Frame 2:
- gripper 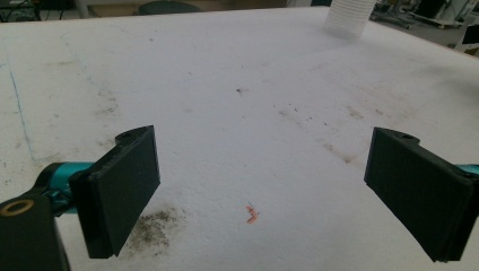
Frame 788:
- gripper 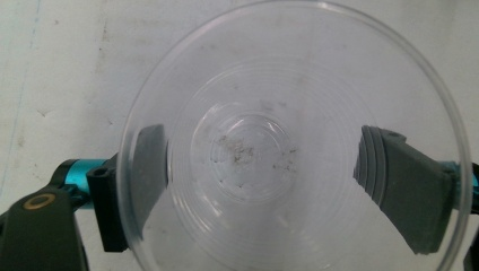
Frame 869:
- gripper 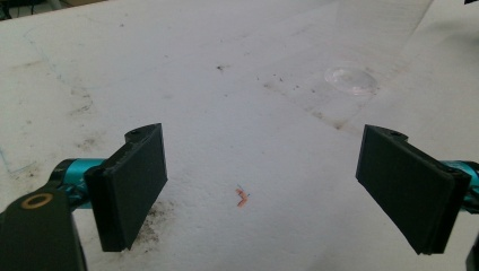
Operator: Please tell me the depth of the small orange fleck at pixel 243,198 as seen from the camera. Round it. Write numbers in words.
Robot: five inches
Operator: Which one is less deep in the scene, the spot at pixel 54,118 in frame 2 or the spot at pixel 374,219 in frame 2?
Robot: the spot at pixel 374,219 in frame 2
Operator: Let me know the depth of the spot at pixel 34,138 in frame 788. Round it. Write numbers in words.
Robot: five inches
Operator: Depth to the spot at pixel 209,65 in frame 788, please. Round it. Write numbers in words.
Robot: six inches
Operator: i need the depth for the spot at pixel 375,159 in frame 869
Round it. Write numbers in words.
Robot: four inches
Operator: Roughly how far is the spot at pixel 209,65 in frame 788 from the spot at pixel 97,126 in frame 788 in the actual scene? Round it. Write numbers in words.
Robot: three inches
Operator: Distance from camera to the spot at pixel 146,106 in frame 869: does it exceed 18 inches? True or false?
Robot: false
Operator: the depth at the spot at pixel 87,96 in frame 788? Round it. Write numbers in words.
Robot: five inches
